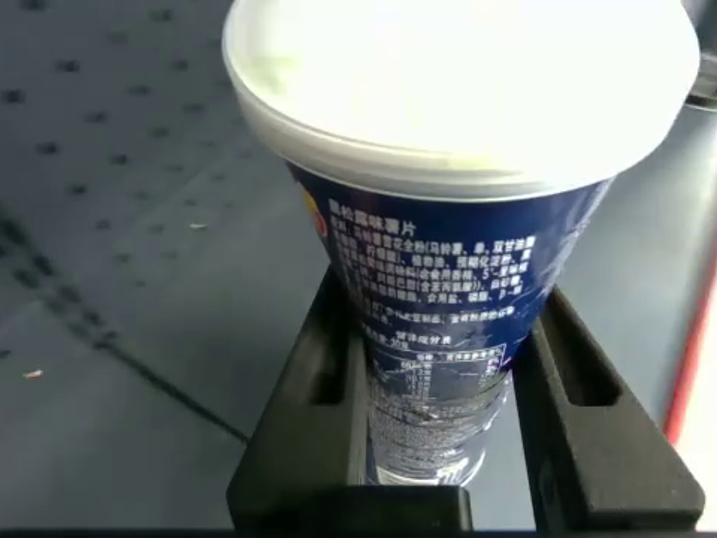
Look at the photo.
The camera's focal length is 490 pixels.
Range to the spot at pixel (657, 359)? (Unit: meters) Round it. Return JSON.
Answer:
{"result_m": 0.27}
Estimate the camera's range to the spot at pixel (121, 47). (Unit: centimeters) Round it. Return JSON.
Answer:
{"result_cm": 25}
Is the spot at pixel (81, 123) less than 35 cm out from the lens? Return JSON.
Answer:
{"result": true}
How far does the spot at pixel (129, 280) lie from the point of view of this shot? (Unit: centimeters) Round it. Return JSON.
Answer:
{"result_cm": 30}
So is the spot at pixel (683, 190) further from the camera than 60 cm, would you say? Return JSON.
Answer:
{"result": false}
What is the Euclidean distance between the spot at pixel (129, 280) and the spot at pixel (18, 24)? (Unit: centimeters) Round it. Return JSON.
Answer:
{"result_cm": 14}
